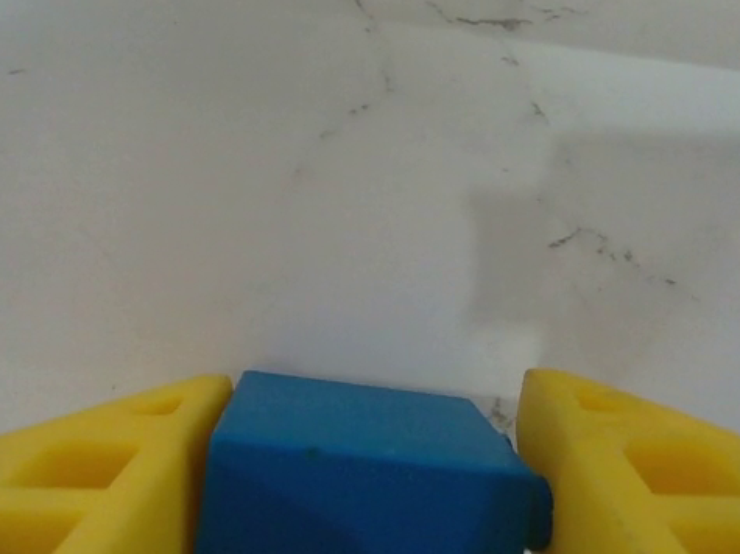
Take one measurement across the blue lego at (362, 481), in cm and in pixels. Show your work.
True size ~ 4.1 cm
Opposite edges: (206, 481), (546, 481)
Size in pixels = 546 - 206 = 340 px
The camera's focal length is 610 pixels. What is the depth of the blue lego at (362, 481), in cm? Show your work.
Depth = focal length * true size / size in pixels = 610 * 4.1 / 340 = 7.4 cm
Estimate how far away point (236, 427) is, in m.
0.073
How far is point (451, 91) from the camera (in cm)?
10.5
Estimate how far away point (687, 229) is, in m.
0.109
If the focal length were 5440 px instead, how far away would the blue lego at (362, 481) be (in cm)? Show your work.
Depth = focal length * true size / size in pixels = 5440 * 4.1 / 340 = 65.6 cm
